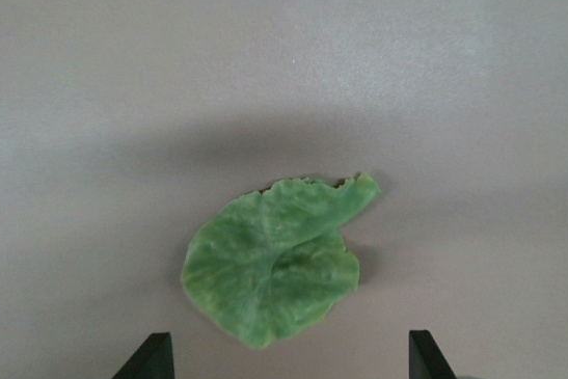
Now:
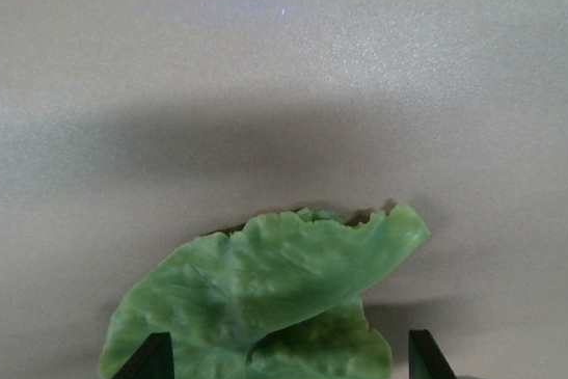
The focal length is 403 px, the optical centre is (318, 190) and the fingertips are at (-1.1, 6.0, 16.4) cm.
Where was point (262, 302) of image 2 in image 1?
[281, 232]
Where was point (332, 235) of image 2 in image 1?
[323, 191]
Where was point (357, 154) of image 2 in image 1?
[338, 144]
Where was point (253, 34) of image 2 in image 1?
[276, 74]
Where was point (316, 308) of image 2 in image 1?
[313, 234]
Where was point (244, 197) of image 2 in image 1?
[270, 171]
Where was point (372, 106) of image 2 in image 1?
[346, 116]
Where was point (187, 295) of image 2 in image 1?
[235, 231]
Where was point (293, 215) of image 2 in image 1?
[300, 180]
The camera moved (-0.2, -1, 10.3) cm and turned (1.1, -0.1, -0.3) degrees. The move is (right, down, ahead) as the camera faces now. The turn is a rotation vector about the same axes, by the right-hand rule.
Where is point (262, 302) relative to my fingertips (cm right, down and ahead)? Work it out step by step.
Same point in image 1: (281, 232)
Lens distortion: small
Without the rotation = (281, 232) rotated by (-1.1, 0.1, 0.3) degrees = (281, 240)
Parallax in y = 240 - 302 = -62 px
Pixels from centre = 240 - 190 = 50 px
Depth = (focal length · move down - pixels from centre · move ahead) / parallax = (403 · (-1) - 50 · 10.3) / (-62) = (-403 - 515) / (-62) = -918 / (-62) = 14.8 cm
Right of the camera = (x - centre x) · depth / focal length = (262 - 318) · 14.8 / 403 = -2.1 cm
Down from the camera = (y - centre y) · depth / focal length = (302 - 190) · 14.8 / 403 = 4.1 cm
From the fingertips = (right, down, depth) - fingertips = (-2.1, 4.1, 14.8) - (-1.1, 6.0, 16.4) = (-1.0, -1.9, -1.6) cm
Is that point where the fingertips would close? no
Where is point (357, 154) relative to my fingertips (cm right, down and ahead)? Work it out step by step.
Same point in image 1: (338, 144)
Lens distortion: small
Without the rotation = (338, 144) rotated by (-1.1, 0.1, 0.3) degrees = (339, 152)
Parallax in x = 339 - 357 = -18 px
Pixels from centre = 339 - 318 = 21 px
Depth = (focal length · move right - pixels from centre · move ahead) / parallax = (403 · (-0.2) - 21 · 10.3) / (-18) = (-80.6 - 216.3) / (-18) = -296.9 / (-18) = 16.5 cm
Right of the camera = (x - centre x) · depth / focal length = (357 - 318) · 16.5 / 403 = 1.6 cm
Down from the camera = (y - centre y) · depth / focal length = (154 - 190) · 16.5 / 403 = -1.5 cm
From the fingertips = (right, down, depth) - fingertips = (1.6, -1.5, 16.5) - (-1.1, 6.0, 16.4) = (2.7, -7.5, 0.1) cm
Is that point where the fingertips would close? no
